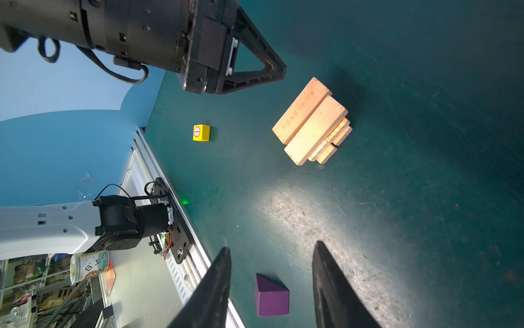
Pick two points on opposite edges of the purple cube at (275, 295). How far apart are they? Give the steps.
Physical size ≈ 4.6 cm
Opposite edges: (255, 295), (289, 295)
Size in pixels = 289 - 255 = 34 px
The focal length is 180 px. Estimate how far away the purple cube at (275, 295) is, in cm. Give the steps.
Depth = focal length · physical size / size in pixels = 180 · 4.6 / 34 = 24.4 cm
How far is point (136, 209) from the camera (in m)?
0.376
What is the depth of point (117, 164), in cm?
61.9
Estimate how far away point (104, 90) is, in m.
0.487
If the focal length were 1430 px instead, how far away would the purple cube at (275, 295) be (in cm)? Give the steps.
Depth = focal length · physical size / size in pixels = 1430 · 4.6 / 34 = 193.5 cm
